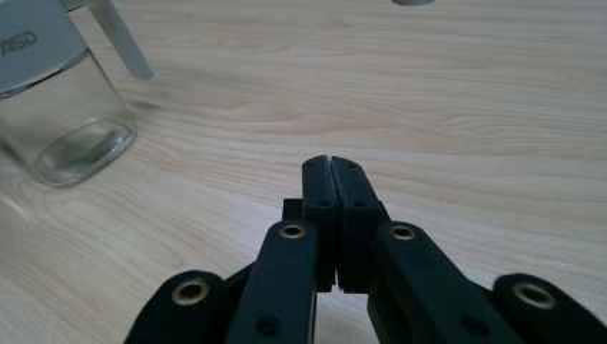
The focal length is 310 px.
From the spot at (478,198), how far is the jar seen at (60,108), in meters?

about 0.255 m

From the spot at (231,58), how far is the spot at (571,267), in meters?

about 0.308 m

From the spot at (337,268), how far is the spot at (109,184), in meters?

about 0.188 m

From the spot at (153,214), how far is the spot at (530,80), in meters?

about 0.276 m

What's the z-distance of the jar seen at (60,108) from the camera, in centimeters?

about 19.6 cm

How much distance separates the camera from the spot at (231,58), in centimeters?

about 31.7 cm

